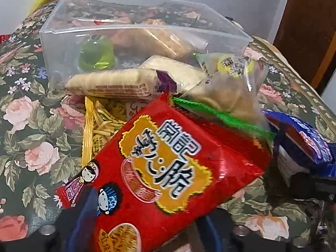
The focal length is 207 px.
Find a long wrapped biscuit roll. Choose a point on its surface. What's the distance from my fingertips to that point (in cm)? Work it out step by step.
Where the fingertips would meet: at (145, 191), depth ~ 13.1 cm
Long wrapped biscuit roll: at (111, 83), depth ~ 15.1 cm
Forward = object depth - fingertip depth = 15.1 - 13.1 = 2.0 cm
Right of the fingertips ~ -2.5 cm
Down from the fingertips ~ -7.5 cm
Distance = sqrt(forward**2 + right**2 + down**2) = sqrt(2.0**2 + (-2.5)**2 + (-7.5)**2) = 8.2 cm
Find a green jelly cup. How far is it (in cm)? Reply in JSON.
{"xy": [97, 55], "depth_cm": 20.6}
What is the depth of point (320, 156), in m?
0.11
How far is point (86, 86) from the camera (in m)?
0.17
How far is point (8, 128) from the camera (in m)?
0.18
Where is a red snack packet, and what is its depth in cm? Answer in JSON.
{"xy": [162, 179], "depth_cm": 9.5}
